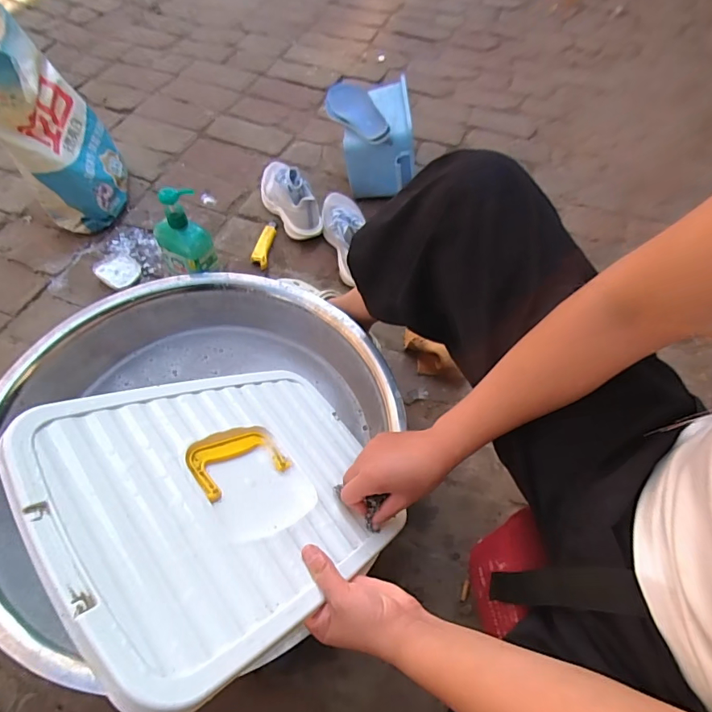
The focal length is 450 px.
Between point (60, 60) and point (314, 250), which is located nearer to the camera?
point (314, 250)

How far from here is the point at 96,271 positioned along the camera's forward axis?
99.3 cm

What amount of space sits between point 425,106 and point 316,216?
65.2 centimetres

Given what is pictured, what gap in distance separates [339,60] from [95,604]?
5.618 feet

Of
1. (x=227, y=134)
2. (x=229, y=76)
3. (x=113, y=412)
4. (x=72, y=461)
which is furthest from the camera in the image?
(x=229, y=76)

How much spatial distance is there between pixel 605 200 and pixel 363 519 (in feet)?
3.660

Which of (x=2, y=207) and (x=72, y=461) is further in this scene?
(x=2, y=207)

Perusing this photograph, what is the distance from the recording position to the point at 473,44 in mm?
1634

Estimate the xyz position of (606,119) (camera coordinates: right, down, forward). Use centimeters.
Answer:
(76.1, -71.5, 141.0)

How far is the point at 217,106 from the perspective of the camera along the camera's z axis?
1.408m

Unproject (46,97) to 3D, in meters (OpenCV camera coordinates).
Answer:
(-0.678, -0.564, 1.005)

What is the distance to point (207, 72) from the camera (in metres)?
1.531

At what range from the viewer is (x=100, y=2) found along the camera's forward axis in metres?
1.940

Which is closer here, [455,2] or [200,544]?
[200,544]

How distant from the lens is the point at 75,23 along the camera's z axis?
178.7cm

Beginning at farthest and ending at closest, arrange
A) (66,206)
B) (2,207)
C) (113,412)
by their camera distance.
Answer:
(2,207)
(66,206)
(113,412)

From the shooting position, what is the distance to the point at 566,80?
1.503 metres

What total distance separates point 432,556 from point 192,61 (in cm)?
171.1

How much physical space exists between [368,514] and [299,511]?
0.080 meters

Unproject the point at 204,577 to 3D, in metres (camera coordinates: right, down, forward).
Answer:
(-0.123, 0.180, 0.359)

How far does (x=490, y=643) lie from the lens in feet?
1.144

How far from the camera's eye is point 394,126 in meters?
1.033

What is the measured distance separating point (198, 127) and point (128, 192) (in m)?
0.339
